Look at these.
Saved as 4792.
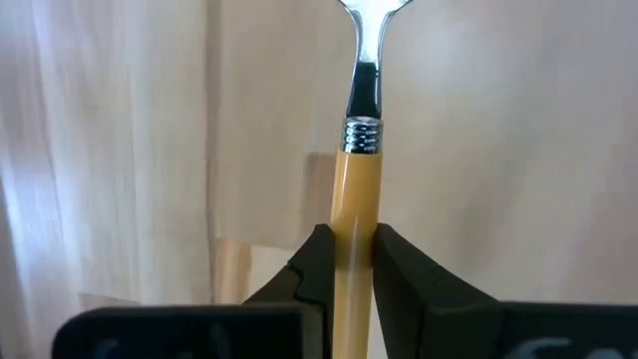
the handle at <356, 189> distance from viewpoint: 9.6 cm
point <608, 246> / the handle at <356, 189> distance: 13.1 cm
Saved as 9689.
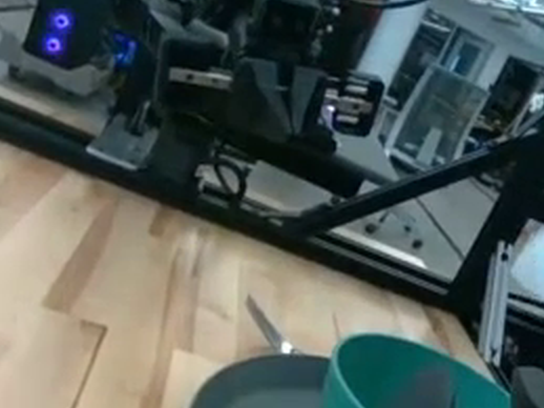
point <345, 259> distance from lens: 73.8 cm
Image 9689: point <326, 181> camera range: 87.6 cm
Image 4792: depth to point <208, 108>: 14.8 cm
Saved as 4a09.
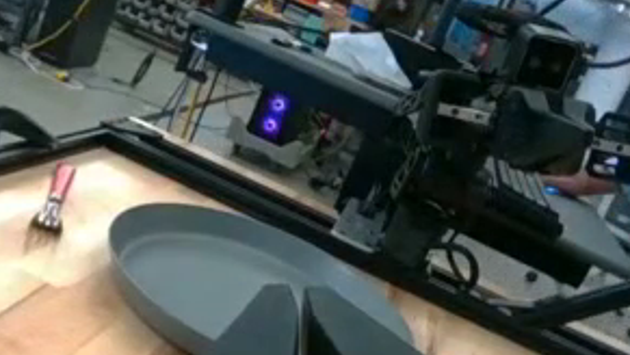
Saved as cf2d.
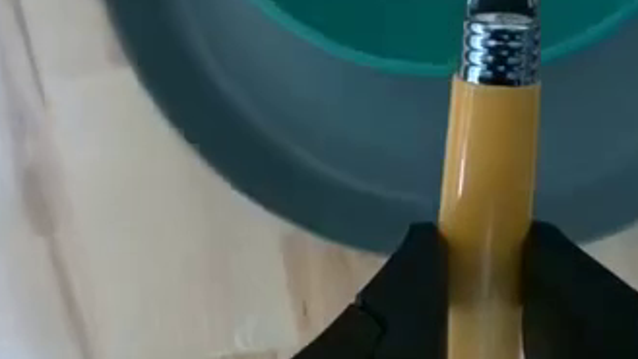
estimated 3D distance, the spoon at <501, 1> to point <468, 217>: 3.4 cm
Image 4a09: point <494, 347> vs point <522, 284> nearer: point <494, 347>
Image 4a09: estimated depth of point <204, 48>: 110.9 cm
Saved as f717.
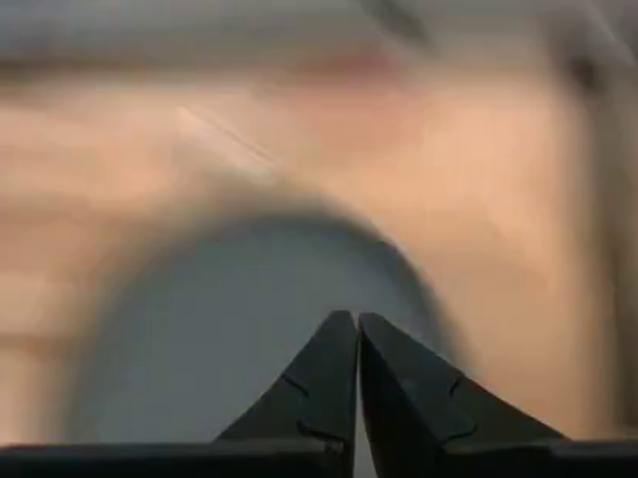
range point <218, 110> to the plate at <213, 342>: 20.2 cm
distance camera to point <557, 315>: 34.9 cm
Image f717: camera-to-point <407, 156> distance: 40.2 cm
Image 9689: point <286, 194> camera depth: 79.6 cm
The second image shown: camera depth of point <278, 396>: 41.9 cm
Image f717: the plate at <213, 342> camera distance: 33.9 cm
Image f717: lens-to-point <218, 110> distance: 43.3 cm
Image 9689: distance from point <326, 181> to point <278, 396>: 48.4 cm
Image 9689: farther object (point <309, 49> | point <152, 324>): point <309, 49>
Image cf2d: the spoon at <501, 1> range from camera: 9.2 cm
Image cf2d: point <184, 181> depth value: 27.7 cm
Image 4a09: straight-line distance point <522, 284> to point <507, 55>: 33.0 cm
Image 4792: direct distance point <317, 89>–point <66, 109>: 12.4 cm
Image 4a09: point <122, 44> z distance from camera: 455.6 cm
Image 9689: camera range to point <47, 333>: 42.7 cm
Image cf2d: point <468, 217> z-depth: 9.7 cm
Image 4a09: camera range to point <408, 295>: 72.6 cm
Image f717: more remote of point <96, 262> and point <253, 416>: point <96, 262>
